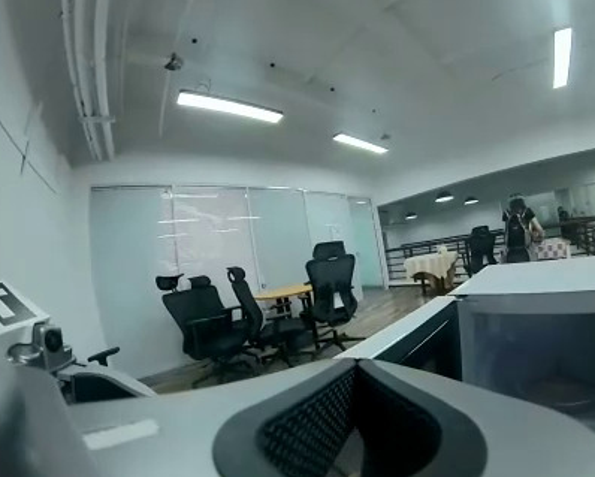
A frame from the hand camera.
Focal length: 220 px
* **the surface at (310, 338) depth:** 2813 mm.
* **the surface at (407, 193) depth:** 4793 mm.
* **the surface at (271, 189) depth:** 4020 mm.
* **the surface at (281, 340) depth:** 2136 mm.
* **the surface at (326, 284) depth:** 2228 mm.
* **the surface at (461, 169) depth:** 3750 mm.
